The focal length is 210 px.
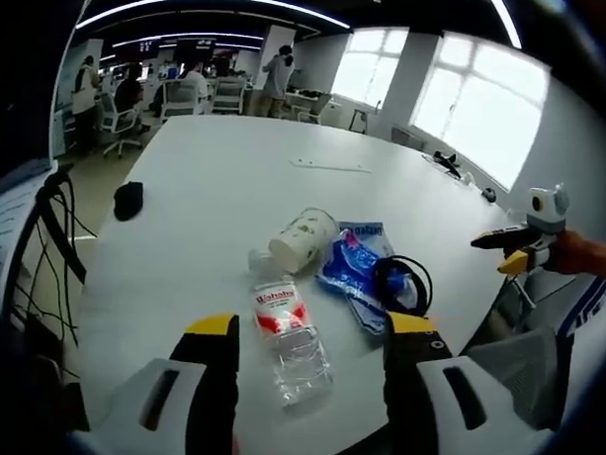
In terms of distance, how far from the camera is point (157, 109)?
311.2 centimetres

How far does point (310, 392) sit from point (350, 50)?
5.449m

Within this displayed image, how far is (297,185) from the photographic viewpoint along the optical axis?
0.475m

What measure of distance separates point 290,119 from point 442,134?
2.311m

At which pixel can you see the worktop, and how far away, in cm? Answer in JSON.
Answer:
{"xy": [216, 178], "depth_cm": 42.1}

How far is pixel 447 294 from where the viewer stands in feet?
1.019

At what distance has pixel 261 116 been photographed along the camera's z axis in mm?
2841

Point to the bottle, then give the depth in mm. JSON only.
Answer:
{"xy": [291, 335], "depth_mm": 165}

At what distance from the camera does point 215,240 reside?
0.291 metres

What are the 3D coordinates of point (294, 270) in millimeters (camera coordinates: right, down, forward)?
(-12, 56, 267)

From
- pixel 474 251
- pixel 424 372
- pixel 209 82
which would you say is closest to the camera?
pixel 424 372

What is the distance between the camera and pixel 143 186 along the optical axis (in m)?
0.338

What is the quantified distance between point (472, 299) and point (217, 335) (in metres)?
0.467

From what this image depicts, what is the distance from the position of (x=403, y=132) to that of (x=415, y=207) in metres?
2.164

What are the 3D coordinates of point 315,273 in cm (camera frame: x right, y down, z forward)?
(1.8, 6.5, 29.1)

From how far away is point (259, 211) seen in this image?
36.9 centimetres

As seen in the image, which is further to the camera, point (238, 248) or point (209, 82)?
point (209, 82)

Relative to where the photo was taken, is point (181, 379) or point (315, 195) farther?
point (315, 195)

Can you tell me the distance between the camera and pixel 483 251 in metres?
0.483
